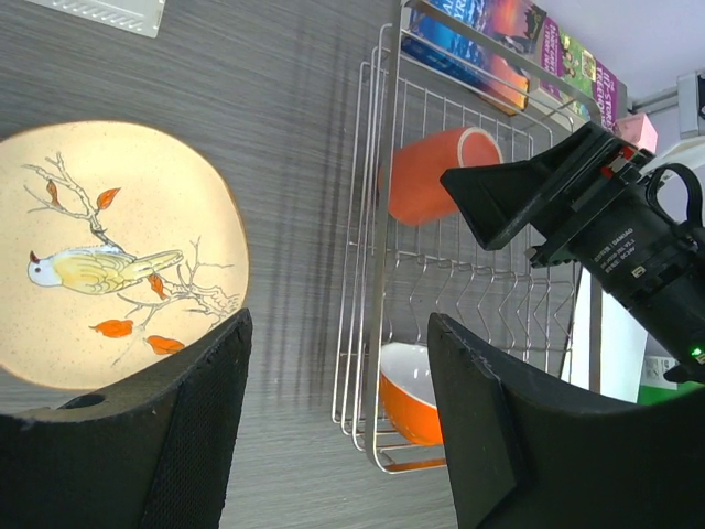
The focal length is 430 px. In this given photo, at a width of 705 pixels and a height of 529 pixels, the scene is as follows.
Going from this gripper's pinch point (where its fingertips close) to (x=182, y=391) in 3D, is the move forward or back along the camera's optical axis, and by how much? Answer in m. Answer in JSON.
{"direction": "back", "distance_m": 0.067}

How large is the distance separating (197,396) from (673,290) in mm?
274

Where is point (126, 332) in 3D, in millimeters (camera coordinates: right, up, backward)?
(-174, -50, -328)

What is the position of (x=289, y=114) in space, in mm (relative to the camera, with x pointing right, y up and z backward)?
(-64, 151, -425)

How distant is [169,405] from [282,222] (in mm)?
346

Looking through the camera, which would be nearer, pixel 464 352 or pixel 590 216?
pixel 464 352

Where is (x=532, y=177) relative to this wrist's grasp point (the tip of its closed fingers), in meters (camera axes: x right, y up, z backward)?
(0.119, 0.076, -0.129)

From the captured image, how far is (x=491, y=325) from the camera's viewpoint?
0.55 metres

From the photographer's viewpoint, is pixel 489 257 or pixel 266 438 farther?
pixel 489 257

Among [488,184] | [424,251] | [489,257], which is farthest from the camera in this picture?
[489,257]

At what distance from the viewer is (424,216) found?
1.405ft

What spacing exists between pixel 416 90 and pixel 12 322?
0.45m

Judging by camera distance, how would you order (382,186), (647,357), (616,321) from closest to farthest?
(382,186)
(616,321)
(647,357)

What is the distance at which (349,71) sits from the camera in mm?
466

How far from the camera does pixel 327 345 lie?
1.408 ft

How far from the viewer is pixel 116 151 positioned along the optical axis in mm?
328

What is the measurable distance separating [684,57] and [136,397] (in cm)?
93.0

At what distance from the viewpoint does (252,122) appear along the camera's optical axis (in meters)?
0.41

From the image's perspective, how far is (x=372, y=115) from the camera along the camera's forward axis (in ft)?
1.57

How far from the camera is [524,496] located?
0.07m

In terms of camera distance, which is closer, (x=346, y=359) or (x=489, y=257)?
(x=346, y=359)

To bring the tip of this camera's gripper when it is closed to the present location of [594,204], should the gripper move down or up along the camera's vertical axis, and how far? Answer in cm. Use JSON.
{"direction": "up", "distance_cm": 5.7}

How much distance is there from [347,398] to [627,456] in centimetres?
40.4

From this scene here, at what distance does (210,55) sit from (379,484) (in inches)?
17.74

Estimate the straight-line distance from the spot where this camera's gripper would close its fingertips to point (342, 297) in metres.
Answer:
0.29

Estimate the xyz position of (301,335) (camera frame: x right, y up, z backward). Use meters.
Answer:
(-0.050, -0.066, -0.416)

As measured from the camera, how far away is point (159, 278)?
34.5 cm
